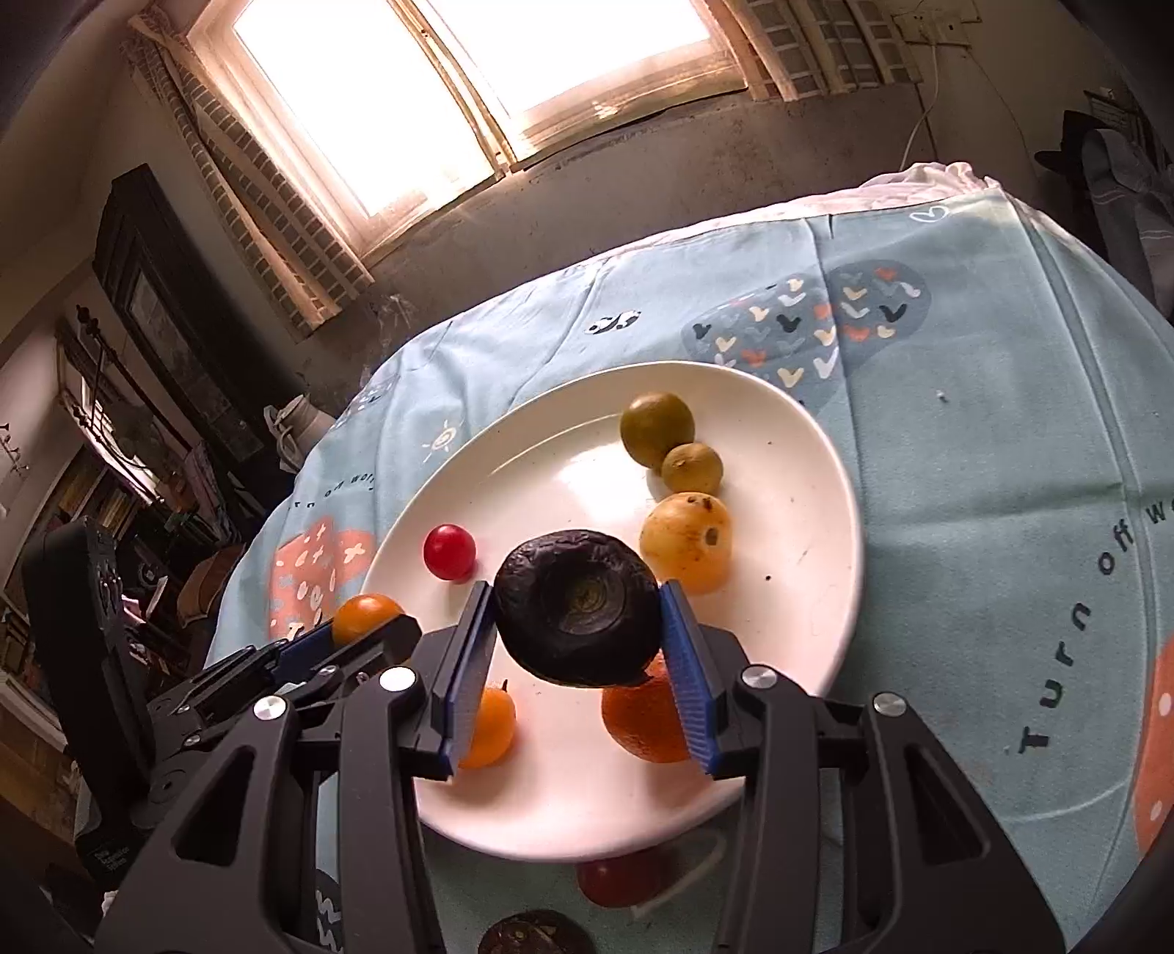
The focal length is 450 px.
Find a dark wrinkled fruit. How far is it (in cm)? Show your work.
Location: (577, 601)
Edges: (496, 617), (658, 601)
Apparent size = √((658 − 496)² + (617 − 601)²) = 163 px
True size ≈ 4.2 cm
Distance = focal length × true size ÷ apparent size = 450 × 4.2 ÷ 163 = 11.6 cm
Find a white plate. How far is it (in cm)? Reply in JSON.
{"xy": [569, 796], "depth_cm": 13.9}
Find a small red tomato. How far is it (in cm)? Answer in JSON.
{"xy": [450, 551], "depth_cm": 23.7}
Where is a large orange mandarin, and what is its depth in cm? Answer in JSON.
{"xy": [642, 720], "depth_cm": 12.1}
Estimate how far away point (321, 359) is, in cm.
129.0
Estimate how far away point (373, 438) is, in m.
0.47
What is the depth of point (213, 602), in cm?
130.0
